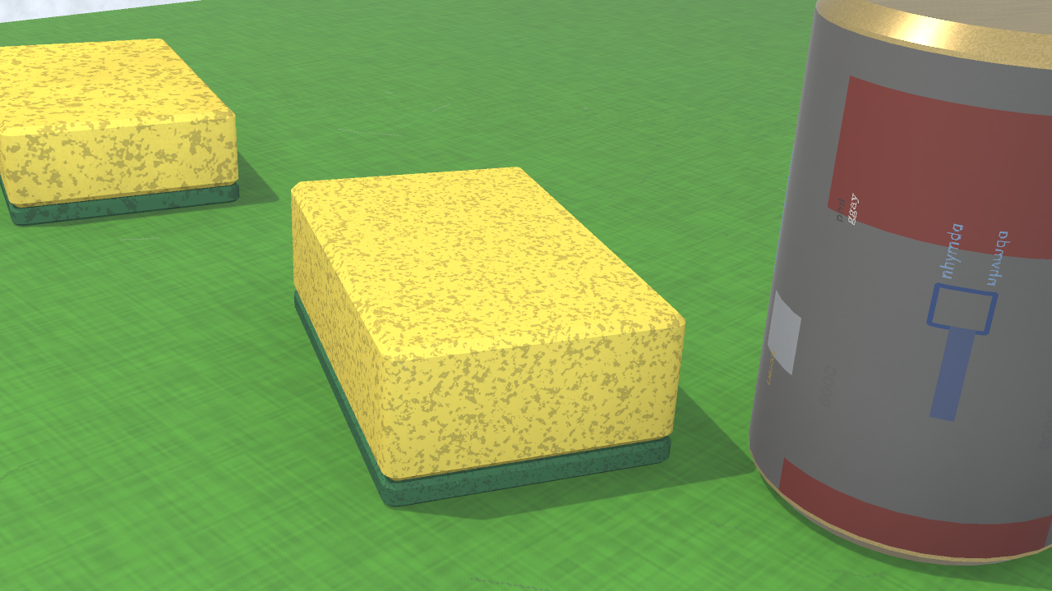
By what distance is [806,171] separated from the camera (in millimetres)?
237

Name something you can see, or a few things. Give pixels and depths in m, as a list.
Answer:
- sponge (110, 132): 0.383 m

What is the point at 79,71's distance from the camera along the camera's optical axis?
0.434 meters

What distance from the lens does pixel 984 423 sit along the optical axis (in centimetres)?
22.6

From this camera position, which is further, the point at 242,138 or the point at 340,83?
the point at 340,83

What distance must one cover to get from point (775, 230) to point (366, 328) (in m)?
0.208

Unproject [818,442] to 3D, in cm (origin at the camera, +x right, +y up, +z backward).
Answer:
(6.1, -3.1, -24.5)

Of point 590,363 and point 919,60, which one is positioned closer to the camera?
point 919,60

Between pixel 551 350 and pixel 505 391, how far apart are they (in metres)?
0.013

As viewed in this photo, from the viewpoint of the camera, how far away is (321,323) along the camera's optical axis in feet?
0.983

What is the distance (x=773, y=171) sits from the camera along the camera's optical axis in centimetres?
47.6

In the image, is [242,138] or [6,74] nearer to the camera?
[6,74]

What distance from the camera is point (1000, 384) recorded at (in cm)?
22.3

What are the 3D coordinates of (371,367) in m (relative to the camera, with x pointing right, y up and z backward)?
(-0.033, -0.015, -0.249)

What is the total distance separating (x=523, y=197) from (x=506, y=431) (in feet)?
0.290

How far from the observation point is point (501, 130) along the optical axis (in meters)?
0.507

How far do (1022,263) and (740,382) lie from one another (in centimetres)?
10.9

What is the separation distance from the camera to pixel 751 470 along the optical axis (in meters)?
0.274
